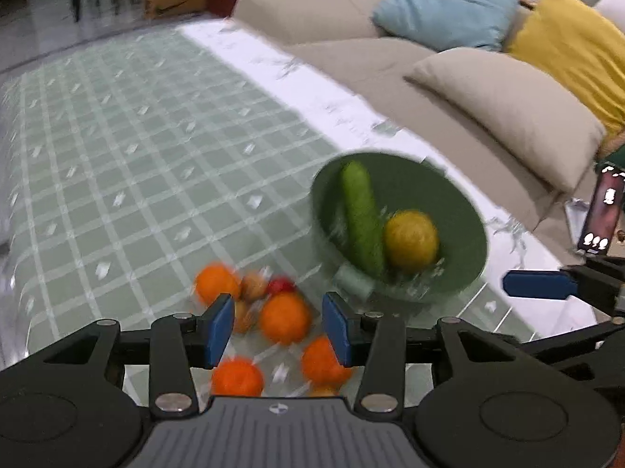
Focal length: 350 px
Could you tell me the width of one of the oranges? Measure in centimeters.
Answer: ~4.7 centimeters
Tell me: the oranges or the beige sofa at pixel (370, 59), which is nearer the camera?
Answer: the oranges
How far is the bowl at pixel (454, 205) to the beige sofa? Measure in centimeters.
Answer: ~55.5 centimeters
